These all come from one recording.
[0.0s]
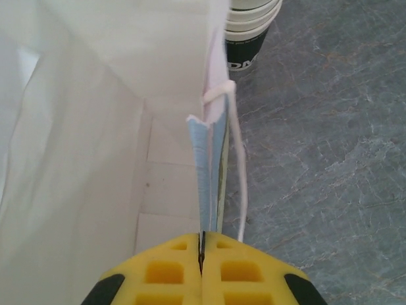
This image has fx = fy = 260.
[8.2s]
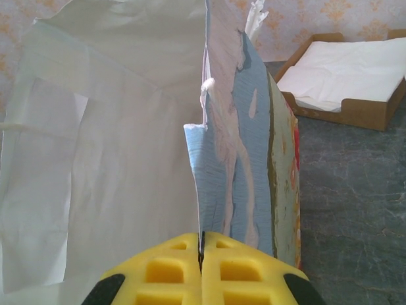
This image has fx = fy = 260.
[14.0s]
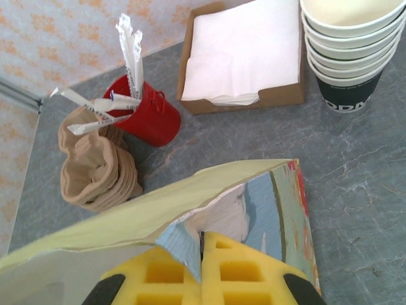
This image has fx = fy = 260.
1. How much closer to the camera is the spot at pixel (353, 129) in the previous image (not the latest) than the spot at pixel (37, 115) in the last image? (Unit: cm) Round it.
40 cm.
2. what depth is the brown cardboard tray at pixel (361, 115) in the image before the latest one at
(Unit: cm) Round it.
Around 40 cm.
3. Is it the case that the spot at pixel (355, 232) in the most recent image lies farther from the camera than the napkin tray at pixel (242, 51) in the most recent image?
No.
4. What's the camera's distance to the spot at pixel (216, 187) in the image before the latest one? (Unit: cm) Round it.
Around 10 cm.
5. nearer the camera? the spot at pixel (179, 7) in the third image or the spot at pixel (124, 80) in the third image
The spot at pixel (124, 80) in the third image.
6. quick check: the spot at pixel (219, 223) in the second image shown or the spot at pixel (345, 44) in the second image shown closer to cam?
The spot at pixel (219, 223) in the second image shown.
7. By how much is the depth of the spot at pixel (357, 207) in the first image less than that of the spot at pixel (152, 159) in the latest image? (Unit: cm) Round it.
17 cm.
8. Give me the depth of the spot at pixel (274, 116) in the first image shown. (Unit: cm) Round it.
Around 36 cm.
